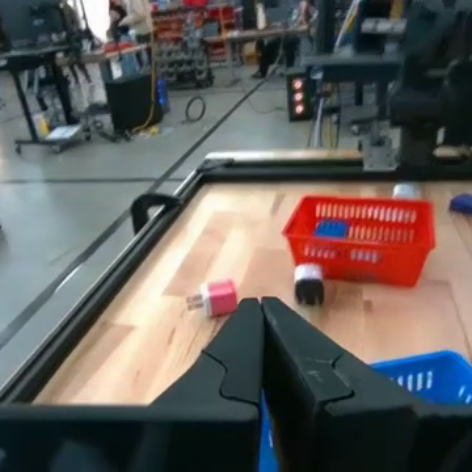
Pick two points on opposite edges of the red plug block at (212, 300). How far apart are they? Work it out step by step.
Real size ~ 3.4 cm
Edges: (209, 282), (215, 316)
Size in the image = sqrt((215 - 209)**2 + (316 - 282)**2) = 35 px
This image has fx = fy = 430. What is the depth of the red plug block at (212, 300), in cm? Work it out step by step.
Depth = focal length * real size / size in the image = 430 * 3.4 / 35 = 41.8 cm
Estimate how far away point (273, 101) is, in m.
4.76
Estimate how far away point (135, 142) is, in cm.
409.3
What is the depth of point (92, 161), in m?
3.71
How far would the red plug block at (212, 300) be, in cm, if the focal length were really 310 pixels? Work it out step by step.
Depth = focal length * real size / size in the image = 310 * 3.4 / 35 = 30.1 cm
